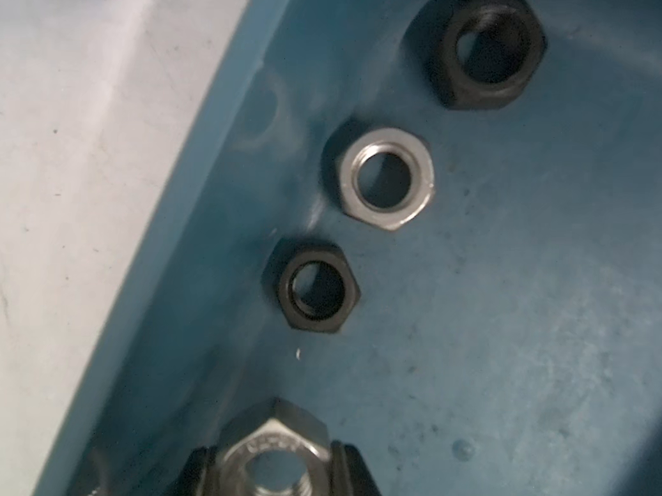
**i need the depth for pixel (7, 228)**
11.7 cm

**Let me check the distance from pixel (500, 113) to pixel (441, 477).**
9.2 cm

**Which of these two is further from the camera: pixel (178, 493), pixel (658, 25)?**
pixel (658, 25)

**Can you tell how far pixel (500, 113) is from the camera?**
11.6 cm

